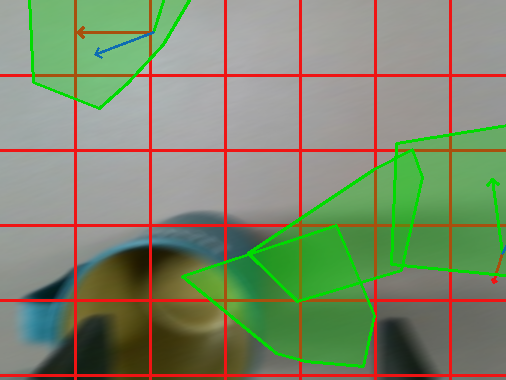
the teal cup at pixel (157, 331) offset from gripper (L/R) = Left by 6.1 centimeters.
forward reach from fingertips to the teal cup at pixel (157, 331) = 10.2 centimeters.
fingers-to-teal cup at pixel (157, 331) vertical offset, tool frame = Down by 5.3 centimeters.
